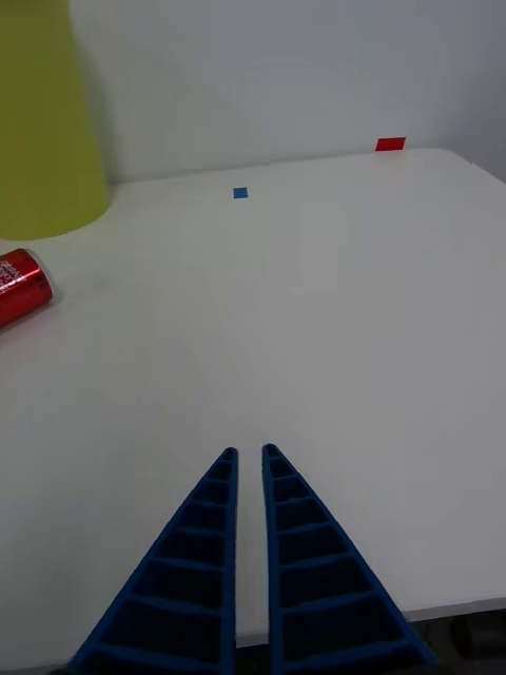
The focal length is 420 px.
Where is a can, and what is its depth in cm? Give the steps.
Pixel: (19, 287)
Edge pixels: (26, 250), (26, 315)
Apparent size = 315 - 250 = 65 px
Real size ≈ 5.7 cm
Distance from the camera = focal length * real size / apparent size = 420 * 5.7 / 65 = 36.8 cm
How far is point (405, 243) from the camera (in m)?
0.42
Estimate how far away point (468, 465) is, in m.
0.23
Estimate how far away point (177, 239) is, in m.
0.47
